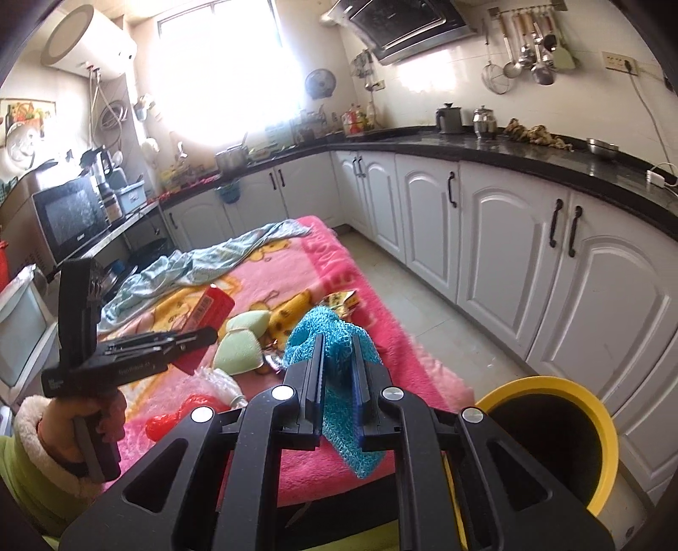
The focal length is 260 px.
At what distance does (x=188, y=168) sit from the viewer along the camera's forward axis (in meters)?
1.748

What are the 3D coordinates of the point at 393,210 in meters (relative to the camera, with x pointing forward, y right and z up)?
(1.269, 0.286, 0.349)

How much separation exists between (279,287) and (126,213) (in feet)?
4.040

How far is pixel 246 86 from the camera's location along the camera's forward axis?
5.515 ft

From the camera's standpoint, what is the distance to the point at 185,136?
1670 mm

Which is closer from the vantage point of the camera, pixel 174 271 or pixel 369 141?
pixel 174 271

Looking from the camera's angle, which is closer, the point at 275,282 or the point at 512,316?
the point at 275,282

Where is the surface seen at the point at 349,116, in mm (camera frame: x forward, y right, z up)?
(1820, 106, 1316)

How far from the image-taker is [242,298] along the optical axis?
53.2cm

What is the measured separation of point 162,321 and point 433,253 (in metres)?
1.028

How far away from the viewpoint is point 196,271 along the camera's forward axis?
640 millimetres

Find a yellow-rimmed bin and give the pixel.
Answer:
[593,432]

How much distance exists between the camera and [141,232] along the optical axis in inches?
58.07

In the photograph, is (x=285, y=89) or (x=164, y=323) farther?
(x=285, y=89)

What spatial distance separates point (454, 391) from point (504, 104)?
1.301m

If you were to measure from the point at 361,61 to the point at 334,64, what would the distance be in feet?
1.013

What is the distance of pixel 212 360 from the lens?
388 millimetres

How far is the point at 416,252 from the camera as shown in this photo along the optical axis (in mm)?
1212
